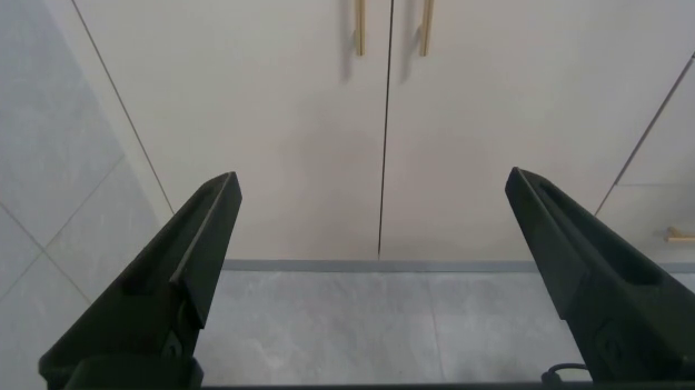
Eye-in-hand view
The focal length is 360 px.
Is the cupboard doors near <378, 128> nearer than 1000 millimetres to the camera or not? Return a boolean.
true
I want the one farther from the camera, pixel <297, 53> or pixel <366, 289>.
pixel <366, 289>
Which of pixel <390, 293> and pixel <66, 229> is at the greater distance from the camera?
pixel <390, 293>
What is the distance between the camera and pixel <645, 12>, in mm?
458
What is the depth value of pixel <95, 90>, in mm?
556
Say the depth of pixel <663, 121>. (Unit: mm)
558
